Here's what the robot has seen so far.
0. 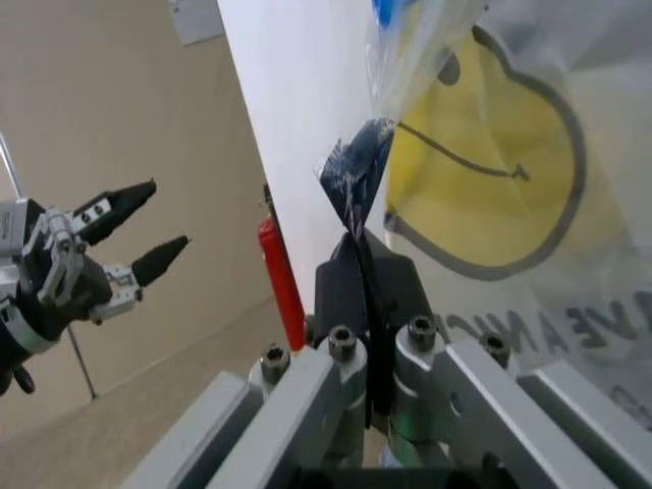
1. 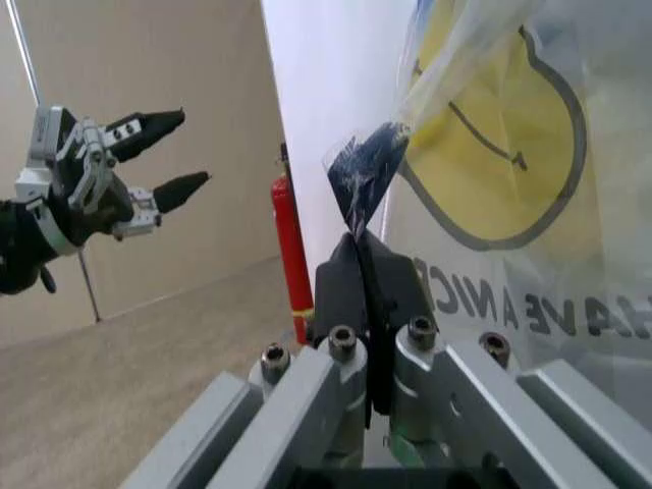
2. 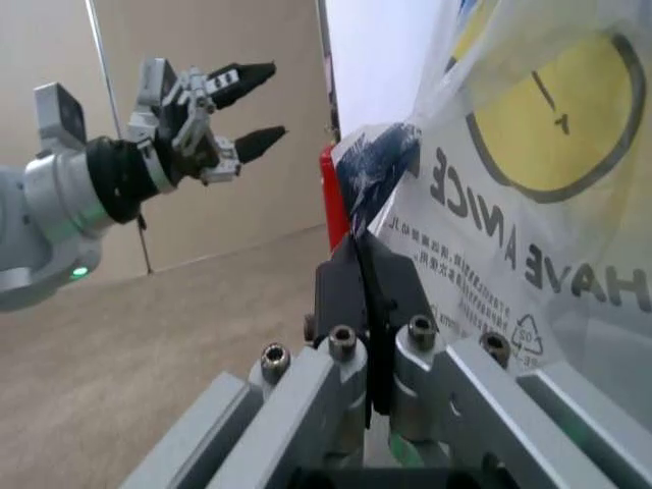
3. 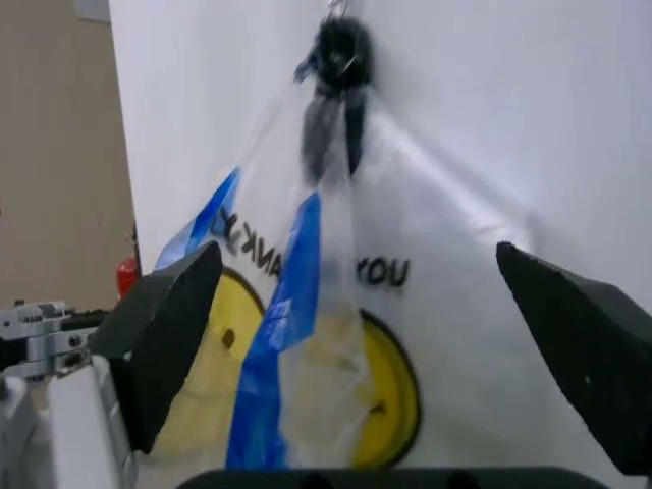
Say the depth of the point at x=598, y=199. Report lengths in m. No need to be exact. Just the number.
0.2
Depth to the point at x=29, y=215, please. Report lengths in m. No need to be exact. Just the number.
1.7
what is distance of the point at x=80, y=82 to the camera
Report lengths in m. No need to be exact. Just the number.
1.8
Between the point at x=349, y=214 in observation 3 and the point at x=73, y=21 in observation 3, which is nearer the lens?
point at x=349, y=214 in observation 3
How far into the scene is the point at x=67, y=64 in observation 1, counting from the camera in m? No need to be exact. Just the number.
1.8
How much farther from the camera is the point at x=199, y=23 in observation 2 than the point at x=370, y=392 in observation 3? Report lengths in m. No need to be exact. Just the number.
1.7
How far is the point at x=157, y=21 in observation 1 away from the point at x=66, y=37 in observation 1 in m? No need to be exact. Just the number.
0.5
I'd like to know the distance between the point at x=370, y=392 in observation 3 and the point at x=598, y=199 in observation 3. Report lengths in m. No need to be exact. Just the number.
0.2
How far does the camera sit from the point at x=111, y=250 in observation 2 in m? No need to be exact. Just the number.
2.1
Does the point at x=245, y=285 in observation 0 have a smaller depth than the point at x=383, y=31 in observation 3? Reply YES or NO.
NO
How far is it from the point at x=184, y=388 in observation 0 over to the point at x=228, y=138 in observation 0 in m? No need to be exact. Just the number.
1.2
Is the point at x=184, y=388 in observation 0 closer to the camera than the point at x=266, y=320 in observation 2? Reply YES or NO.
NO
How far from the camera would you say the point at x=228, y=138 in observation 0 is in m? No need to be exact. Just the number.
2.2
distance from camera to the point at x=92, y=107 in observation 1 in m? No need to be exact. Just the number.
1.9
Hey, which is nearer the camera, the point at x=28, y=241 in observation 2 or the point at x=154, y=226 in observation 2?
point at x=28, y=241 in observation 2
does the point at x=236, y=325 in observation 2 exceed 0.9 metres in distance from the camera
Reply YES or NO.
YES
